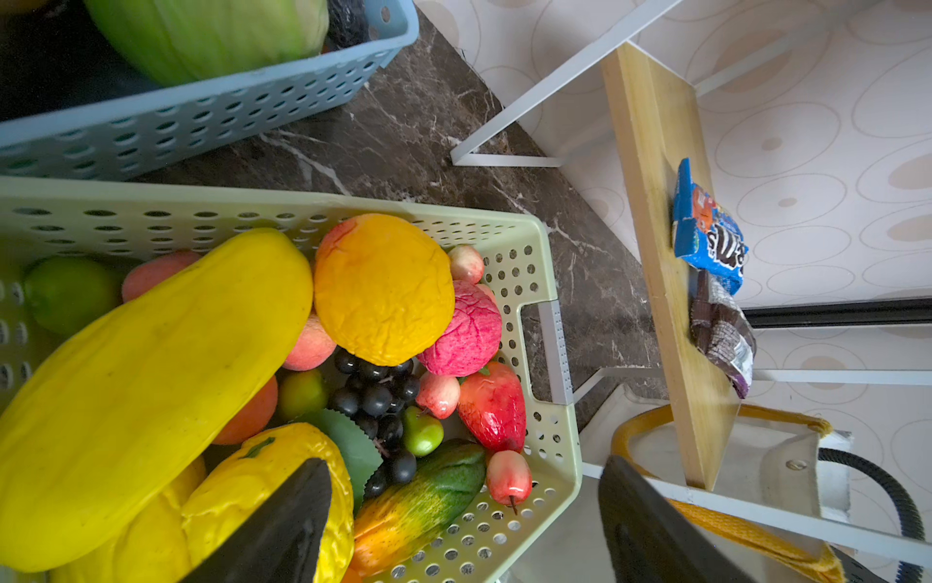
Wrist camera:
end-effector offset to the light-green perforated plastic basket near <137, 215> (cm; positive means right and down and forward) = [-11.8, -5.8, 5.9]
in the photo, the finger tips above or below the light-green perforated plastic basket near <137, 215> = below
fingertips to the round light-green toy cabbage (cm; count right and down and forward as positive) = [-10.6, -11.3, 9.5]
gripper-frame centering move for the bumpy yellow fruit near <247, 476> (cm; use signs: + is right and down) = [-8.4, 3.2]
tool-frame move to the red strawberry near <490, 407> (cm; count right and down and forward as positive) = [2.4, 10.0, 12.6]
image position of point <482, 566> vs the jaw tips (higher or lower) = lower
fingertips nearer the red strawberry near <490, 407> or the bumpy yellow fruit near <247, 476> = bumpy yellow fruit
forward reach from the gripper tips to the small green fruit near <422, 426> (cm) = 10.8
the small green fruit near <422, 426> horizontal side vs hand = left
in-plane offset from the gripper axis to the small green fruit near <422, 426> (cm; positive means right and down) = [-2.6, 9.8]
